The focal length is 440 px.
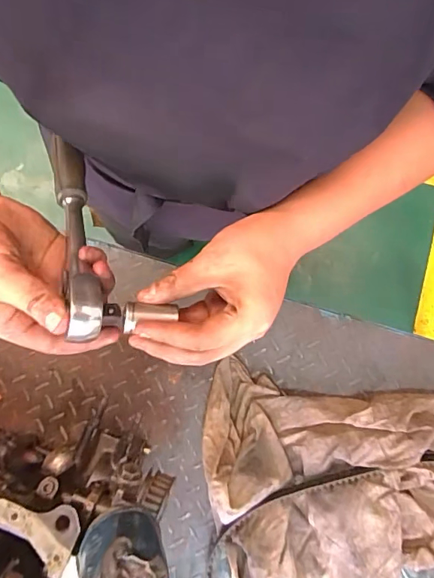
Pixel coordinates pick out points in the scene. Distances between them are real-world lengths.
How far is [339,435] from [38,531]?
414 mm

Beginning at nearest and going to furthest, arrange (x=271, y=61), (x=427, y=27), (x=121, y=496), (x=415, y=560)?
(x=427, y=27), (x=271, y=61), (x=121, y=496), (x=415, y=560)

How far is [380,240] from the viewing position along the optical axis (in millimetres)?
1485

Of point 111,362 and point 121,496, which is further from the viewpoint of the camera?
point 111,362

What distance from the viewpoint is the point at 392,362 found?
0.72 m

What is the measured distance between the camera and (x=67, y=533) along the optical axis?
48.5cm

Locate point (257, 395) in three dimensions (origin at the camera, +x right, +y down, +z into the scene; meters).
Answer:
(0.069, 0.165, 0.727)

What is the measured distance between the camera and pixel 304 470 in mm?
706

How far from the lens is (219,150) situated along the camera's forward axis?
30.1 centimetres

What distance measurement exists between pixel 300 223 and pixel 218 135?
10.3cm

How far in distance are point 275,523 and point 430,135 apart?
0.60m

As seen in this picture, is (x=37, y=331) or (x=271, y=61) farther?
(x=37, y=331)

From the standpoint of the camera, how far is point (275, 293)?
326 mm

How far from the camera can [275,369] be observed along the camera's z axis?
2.401 ft

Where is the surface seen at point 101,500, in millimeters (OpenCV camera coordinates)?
(-116, 216, 511)

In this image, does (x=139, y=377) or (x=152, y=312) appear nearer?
(x=152, y=312)

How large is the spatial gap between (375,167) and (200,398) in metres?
0.52

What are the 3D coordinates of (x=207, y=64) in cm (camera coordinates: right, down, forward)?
(-0.5, -13.0, 23.9)

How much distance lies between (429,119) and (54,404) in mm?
703

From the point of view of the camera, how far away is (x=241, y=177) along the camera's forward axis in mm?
319

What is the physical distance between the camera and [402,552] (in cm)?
66.8

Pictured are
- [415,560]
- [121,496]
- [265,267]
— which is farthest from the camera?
[415,560]

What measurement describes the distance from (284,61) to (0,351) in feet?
2.40
